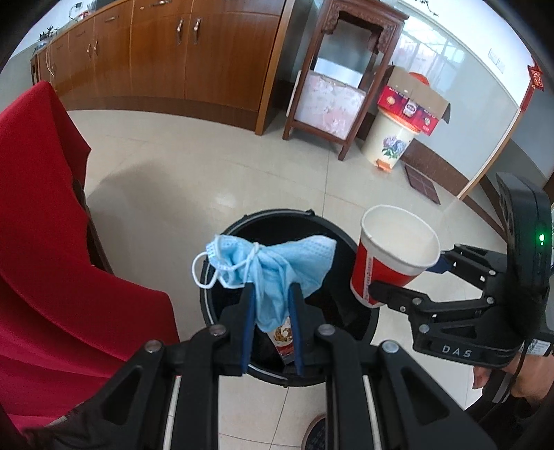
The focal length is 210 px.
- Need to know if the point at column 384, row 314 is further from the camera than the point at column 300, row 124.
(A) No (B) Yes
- A
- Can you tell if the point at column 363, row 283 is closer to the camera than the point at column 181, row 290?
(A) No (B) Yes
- B
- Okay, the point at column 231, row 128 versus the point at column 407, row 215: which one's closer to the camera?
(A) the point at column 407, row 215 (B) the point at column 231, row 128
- A
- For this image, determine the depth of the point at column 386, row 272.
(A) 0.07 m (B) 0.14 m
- B
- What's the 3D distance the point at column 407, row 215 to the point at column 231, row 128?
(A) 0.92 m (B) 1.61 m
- A
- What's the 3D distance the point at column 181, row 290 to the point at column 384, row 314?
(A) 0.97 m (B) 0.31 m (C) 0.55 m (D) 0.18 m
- C
